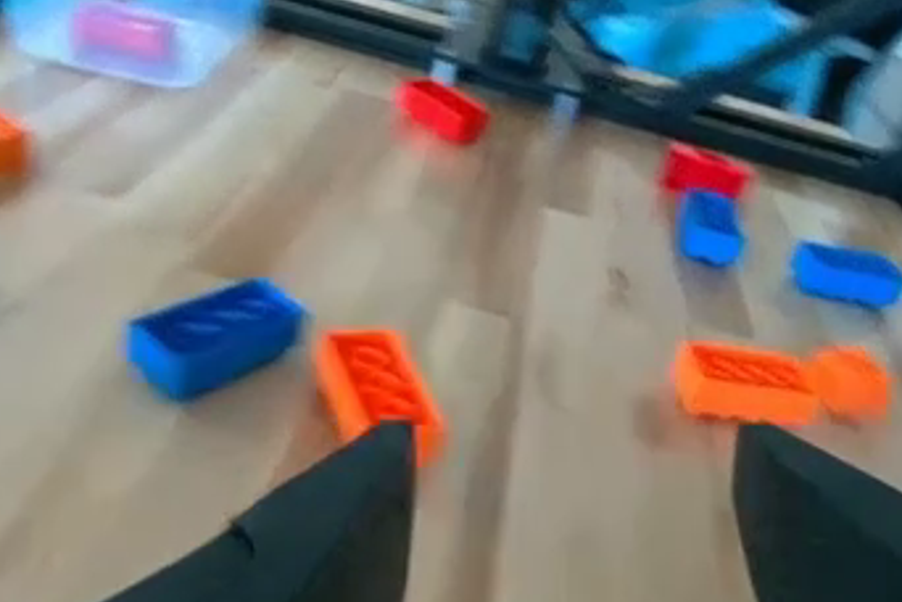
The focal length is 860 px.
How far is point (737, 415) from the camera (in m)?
0.419
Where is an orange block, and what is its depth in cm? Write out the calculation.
Position in the image: (375, 389)
Edge pixels: (336, 418), (421, 376)
Span in the image = √((421 − 336)² + (418 − 376)²) = 95 px
Actual span ≈ 3.8 cm
Distance from the camera = focal length × actual span ÷ span in the image = 860 × 3.8 ÷ 95 = 34.4 cm
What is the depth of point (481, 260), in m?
0.490
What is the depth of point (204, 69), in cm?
59.7
